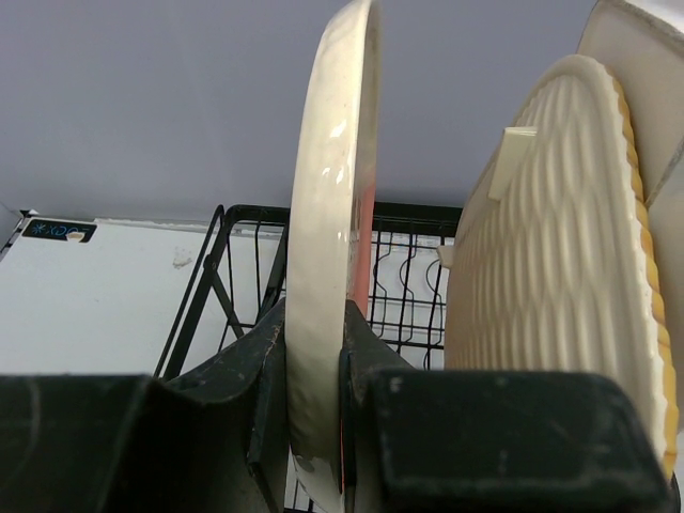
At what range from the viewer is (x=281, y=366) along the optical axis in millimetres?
94

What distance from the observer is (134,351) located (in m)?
0.523

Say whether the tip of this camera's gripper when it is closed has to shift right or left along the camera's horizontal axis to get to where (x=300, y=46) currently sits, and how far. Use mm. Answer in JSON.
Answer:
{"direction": "left", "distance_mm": 28}

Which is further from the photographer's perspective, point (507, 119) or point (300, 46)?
point (507, 119)

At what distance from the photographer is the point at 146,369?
0.509 meters

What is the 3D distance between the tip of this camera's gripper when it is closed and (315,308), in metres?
0.054

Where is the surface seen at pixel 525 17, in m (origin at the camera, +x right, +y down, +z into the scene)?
(0.170, -0.216, 0.368)

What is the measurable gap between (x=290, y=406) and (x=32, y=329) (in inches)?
23.17

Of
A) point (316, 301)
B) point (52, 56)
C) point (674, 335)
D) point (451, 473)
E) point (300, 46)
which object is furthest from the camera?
point (52, 56)

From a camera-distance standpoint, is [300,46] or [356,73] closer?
[356,73]

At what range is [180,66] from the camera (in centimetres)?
44.6

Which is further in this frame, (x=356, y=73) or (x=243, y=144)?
(x=243, y=144)

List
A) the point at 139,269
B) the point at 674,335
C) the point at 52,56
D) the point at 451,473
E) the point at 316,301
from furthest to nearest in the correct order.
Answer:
1. the point at 139,269
2. the point at 52,56
3. the point at 674,335
4. the point at 316,301
5. the point at 451,473

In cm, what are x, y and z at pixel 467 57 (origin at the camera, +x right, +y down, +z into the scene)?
(12.9, -19.7, 40.3)

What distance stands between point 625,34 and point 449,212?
43.7cm

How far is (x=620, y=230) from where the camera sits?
118 mm

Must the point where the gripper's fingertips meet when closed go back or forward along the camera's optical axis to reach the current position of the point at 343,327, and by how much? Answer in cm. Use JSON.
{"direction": "back", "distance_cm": 4.2}

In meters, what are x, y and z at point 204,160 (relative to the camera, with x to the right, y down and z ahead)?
(-0.172, -0.133, 0.556)

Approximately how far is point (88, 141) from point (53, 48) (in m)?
0.127

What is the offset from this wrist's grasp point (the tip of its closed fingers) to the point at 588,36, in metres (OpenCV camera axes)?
(0.109, -0.108, 0.019)

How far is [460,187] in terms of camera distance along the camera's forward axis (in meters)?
0.553

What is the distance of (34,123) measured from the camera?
0.526 metres

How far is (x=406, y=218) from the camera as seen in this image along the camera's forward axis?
0.585 meters

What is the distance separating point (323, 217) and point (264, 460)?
0.166 ft

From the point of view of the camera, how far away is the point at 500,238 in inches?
7.05

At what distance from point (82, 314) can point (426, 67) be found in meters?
0.521

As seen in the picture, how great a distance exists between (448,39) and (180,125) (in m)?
0.323
